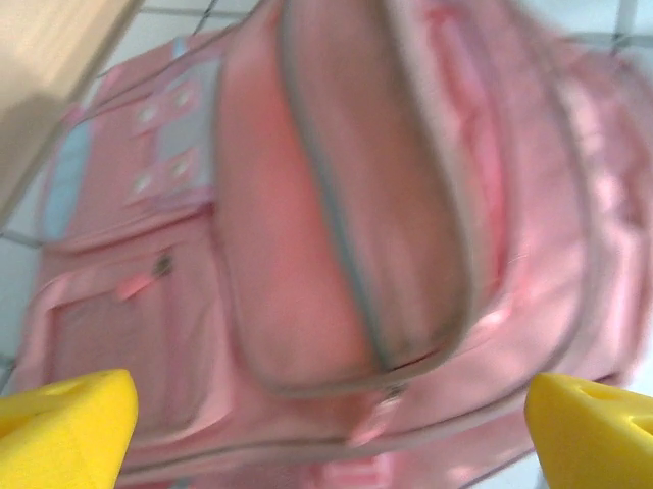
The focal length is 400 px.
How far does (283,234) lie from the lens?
20.6 centimetres

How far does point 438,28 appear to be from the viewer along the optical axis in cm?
21.1

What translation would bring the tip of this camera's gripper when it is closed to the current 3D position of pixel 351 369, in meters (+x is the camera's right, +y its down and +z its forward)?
(0.010, 0.019, 0.082)

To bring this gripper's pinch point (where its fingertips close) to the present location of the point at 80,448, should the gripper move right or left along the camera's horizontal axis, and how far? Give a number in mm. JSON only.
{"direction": "left", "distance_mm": 47}

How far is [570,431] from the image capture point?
7.9 centimetres

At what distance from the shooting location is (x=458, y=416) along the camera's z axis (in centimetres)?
16.5

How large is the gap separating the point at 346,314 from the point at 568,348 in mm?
92

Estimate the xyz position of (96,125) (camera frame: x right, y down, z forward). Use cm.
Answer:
(-18.3, -9.7, 32.0)

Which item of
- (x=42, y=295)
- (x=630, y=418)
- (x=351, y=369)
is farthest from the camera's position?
(x=42, y=295)

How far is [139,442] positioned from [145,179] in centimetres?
16.4

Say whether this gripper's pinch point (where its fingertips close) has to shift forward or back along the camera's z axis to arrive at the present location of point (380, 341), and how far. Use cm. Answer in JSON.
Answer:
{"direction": "forward", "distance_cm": 8.0}

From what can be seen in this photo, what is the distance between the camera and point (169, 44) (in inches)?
13.87

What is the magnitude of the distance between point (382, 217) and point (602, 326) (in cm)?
10.3

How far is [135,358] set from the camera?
231 mm

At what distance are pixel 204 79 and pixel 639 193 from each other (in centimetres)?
26.7

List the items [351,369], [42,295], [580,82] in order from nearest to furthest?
[351,369]
[580,82]
[42,295]

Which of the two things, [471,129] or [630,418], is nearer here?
[630,418]

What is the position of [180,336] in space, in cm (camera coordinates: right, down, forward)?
(-8.0, 5.0, 22.3)

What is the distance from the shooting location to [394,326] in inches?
6.83

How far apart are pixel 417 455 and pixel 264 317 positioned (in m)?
0.098

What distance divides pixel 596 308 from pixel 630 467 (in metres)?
0.120

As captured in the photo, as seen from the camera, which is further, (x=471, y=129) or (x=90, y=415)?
(x=471, y=129)

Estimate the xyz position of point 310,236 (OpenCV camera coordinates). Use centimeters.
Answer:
(-0.7, -0.5, 20.1)

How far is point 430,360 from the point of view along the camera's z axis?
0.532ft

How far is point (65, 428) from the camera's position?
2.75 inches

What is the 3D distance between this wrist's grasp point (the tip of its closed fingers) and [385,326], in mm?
85

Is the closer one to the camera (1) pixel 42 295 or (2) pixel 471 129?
(2) pixel 471 129
